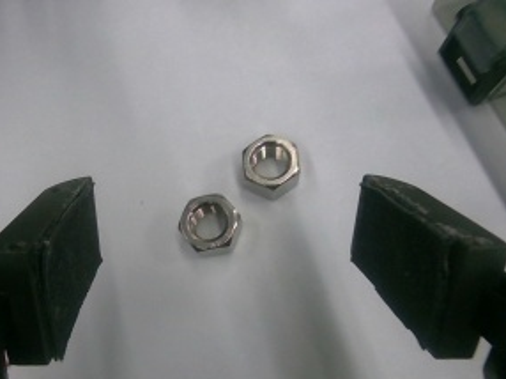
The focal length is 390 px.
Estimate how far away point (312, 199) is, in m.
0.148
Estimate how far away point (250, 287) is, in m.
0.142
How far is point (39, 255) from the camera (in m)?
0.070
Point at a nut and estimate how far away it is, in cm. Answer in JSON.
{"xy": [273, 147], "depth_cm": 14.7}
